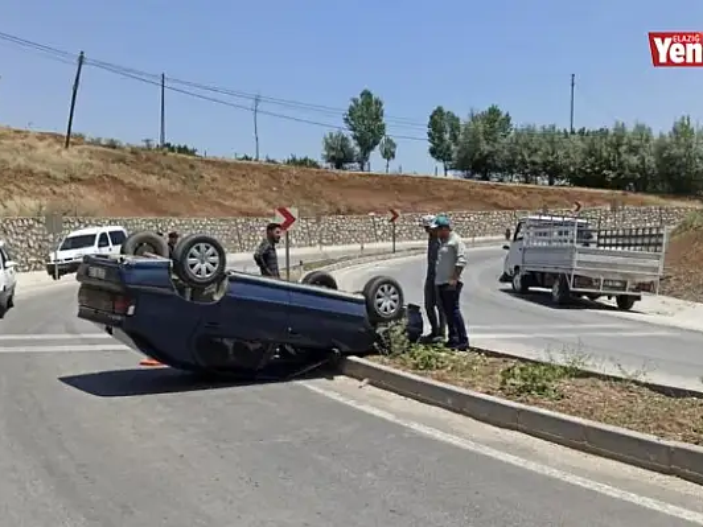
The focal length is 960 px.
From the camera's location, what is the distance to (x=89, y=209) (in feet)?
204

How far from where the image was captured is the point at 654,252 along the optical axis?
25.4 metres

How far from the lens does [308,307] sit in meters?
11.0

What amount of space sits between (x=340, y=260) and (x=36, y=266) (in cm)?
1359

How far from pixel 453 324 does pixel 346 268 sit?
26673 mm

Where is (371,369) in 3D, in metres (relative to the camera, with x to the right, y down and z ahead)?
(0.23, 1.18, 10.66)

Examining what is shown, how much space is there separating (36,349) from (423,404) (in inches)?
289

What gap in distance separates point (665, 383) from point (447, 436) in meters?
3.50

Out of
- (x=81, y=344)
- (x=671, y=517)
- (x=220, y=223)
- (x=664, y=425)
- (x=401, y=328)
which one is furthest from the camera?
(x=220, y=223)

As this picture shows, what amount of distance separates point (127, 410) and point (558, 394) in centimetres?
415

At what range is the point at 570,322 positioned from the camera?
20487 mm

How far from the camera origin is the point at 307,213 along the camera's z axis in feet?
256

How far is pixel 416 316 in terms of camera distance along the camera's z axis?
12.4m

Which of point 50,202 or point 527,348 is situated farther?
point 50,202

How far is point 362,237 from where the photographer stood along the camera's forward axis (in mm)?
71620

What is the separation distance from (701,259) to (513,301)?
9.69 m

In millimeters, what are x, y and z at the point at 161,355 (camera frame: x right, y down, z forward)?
(-2077, 1013, 10482)

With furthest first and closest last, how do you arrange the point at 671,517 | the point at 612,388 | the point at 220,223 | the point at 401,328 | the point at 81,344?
the point at 220,223 → the point at 81,344 → the point at 401,328 → the point at 612,388 → the point at 671,517

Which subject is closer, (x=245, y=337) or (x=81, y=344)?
(x=245, y=337)

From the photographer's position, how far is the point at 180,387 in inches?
419

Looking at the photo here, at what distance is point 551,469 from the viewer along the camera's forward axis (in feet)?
22.7

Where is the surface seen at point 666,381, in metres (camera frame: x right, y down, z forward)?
(3.77, 1.41, 11.38)

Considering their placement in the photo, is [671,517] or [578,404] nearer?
[671,517]
